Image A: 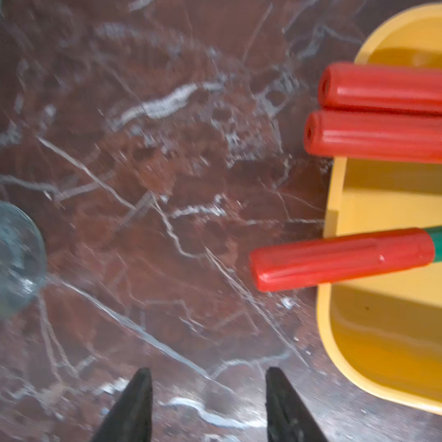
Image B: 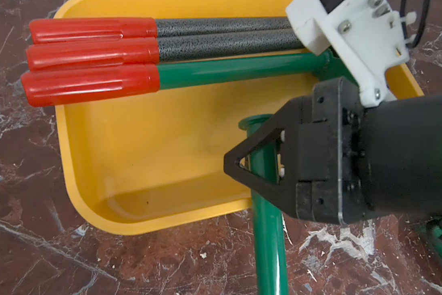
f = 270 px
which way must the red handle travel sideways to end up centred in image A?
left

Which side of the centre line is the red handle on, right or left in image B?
left

